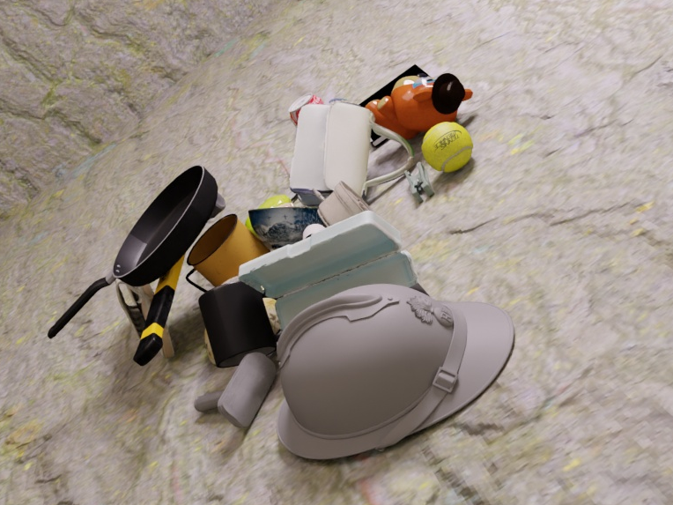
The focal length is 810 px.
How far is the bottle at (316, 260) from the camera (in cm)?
106.7
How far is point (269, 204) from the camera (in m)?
1.27
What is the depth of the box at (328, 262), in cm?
92.2
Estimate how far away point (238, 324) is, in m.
0.97
